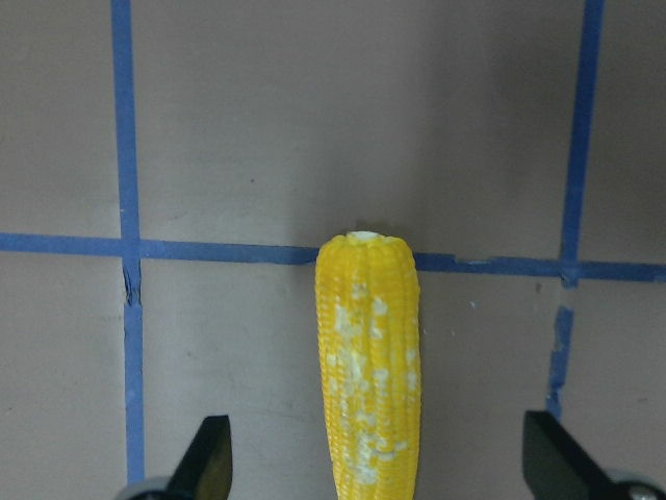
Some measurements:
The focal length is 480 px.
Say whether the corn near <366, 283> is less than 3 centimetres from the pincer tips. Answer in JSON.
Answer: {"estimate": false}
